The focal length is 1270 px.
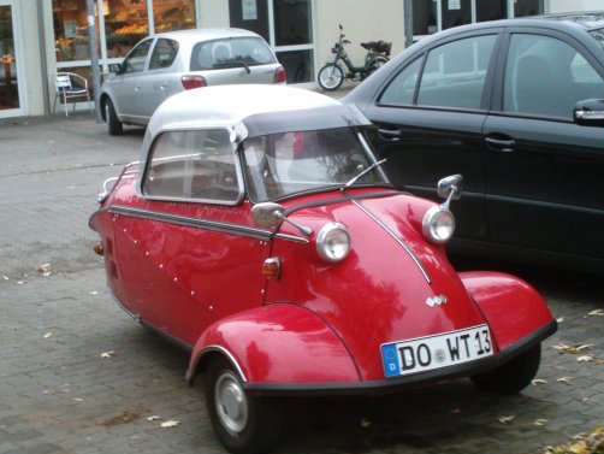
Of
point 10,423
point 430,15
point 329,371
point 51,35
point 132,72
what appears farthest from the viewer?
point 430,15

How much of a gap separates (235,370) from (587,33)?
377 cm

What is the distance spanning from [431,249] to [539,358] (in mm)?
839

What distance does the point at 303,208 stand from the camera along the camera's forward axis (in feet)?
21.1

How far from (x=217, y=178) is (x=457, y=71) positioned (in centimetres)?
284

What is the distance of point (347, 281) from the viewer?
603 cm

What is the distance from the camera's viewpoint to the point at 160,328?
24.6 ft

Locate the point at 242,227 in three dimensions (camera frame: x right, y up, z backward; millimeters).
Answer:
(-309, 0, -6607)

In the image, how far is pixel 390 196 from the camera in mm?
6716

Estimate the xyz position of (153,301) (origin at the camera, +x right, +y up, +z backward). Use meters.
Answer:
(-0.88, -0.44, -7.51)

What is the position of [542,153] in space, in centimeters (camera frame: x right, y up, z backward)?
(155, 47, -825)

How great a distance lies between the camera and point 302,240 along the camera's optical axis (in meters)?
6.16

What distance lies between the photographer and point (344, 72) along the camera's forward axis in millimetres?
28739

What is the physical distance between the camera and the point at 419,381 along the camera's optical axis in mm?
5773

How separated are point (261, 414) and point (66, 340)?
9.74 feet

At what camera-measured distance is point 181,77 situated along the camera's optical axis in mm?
19763

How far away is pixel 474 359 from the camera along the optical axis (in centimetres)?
597

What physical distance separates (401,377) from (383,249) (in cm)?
72

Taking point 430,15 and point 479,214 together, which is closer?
point 479,214

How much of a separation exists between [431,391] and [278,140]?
1596 millimetres

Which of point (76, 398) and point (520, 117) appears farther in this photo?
point (520, 117)

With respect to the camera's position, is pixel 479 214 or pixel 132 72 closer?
pixel 479 214

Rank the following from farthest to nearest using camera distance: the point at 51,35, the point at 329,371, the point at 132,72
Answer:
the point at 51,35
the point at 132,72
the point at 329,371
